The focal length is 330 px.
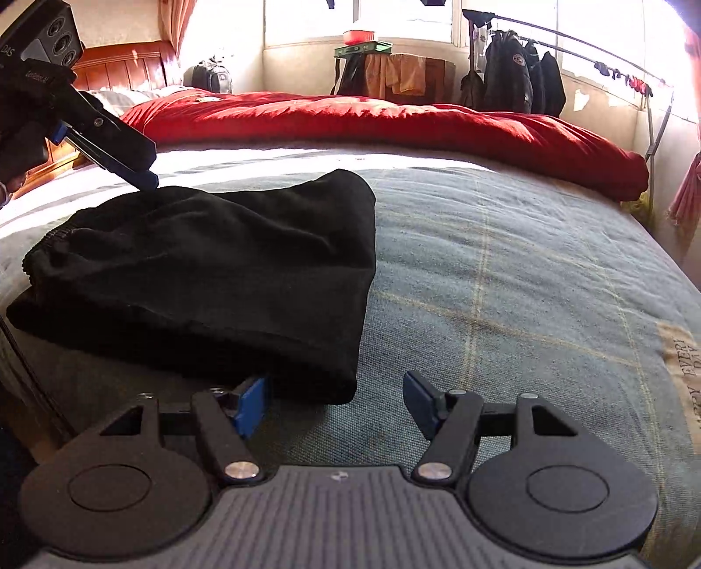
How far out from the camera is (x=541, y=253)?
302 mm

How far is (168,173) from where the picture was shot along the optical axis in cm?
57.2

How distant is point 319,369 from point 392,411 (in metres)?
0.05

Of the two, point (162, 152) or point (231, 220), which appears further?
point (162, 152)

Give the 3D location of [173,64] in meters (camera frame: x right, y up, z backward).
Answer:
(-0.923, 1.303, -1.272)

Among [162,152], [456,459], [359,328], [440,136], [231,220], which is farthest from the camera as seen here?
[162,152]

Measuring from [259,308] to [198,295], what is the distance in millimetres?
41

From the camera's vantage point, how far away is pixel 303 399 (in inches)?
6.16

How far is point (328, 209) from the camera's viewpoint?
282mm

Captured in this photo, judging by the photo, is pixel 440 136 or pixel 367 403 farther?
pixel 440 136

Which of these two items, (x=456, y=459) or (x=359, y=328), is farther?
(x=359, y=328)

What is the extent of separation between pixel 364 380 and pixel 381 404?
1.8 cm

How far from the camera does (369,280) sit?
22.0 cm

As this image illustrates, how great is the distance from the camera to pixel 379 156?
62.4 centimetres

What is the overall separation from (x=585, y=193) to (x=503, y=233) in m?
0.49

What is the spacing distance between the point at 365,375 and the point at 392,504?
0.13m

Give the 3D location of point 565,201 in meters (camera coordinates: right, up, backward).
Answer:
(0.429, 0.188, -0.492)

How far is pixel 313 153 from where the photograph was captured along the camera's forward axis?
0.63 meters

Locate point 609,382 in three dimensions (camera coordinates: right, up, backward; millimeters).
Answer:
(191, -59, -167)

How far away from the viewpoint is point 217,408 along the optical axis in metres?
0.08

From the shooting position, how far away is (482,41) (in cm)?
140.1

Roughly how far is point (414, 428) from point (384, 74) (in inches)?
76.58

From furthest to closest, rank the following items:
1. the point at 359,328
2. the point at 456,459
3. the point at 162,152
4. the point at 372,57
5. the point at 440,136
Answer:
the point at 372,57, the point at 162,152, the point at 440,136, the point at 359,328, the point at 456,459
